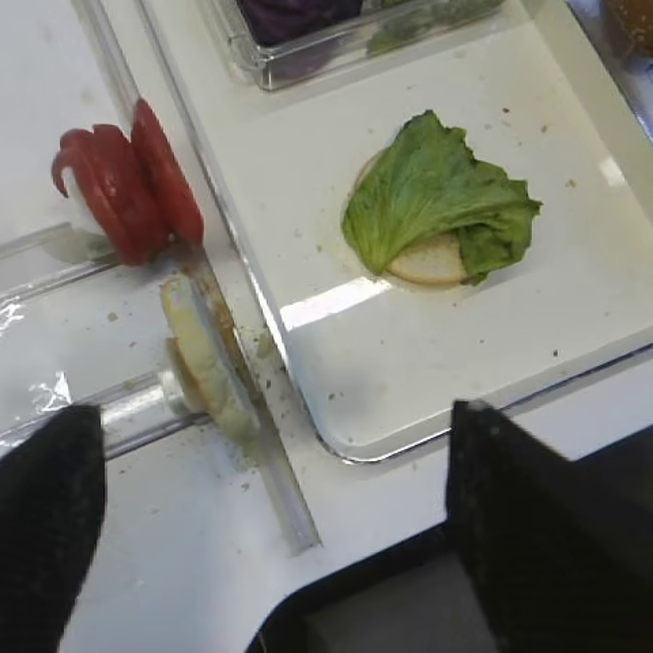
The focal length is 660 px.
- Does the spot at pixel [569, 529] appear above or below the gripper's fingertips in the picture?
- In the picture, the spot at pixel [569, 529] is below the gripper's fingertips.
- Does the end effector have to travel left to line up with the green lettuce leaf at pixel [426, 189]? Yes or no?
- No.
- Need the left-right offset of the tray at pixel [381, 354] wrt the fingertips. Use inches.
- Best guess: 2.5 inches to the right.
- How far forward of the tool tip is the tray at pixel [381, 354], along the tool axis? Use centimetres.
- About 23.7 centimetres along the axis.
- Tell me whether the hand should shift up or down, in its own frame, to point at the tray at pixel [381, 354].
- Shift down.
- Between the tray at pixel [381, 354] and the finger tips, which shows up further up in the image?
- The tray at pixel [381, 354] is further up in the image.
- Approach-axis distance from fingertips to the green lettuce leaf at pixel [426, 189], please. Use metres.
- Roughly 0.267 metres.
